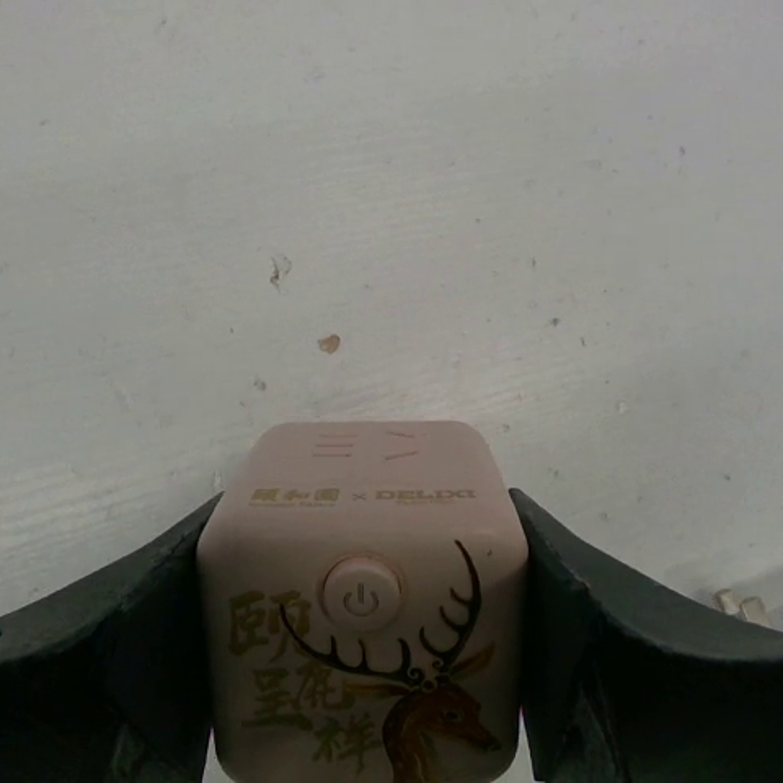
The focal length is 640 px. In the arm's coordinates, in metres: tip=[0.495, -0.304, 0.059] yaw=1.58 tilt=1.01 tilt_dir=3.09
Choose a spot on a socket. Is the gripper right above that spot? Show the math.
Socket: at (362, 604)
Where the gripper would land: (373, 501)
Offset right in the image ≈ -0.004 m
Offset up in the image ≈ -0.016 m
Image right, in the arm's axes = (cos(yaw), sin(yaw)) = (cos(1.58), sin(1.58)) = (-0.009, 1.000)
Image up, in the arm's axes = (-sin(yaw), cos(yaw)) = (-1.000, -0.009)
Move = offset right × image right + offset up × image up = -0.004 × (-0.009, 1.000) + (-0.016) × (-1.000, -0.009) = (0.016, -0.004) m
Goal = tip + move = (0.495, -0.304) + (0.016, -0.004) = (0.511, -0.308) m
Distance to move = √(0.016² + (-0.004)²) = 0.016 m
Lined up (within 0.02 m)? 0.016 < 0.02, so yes
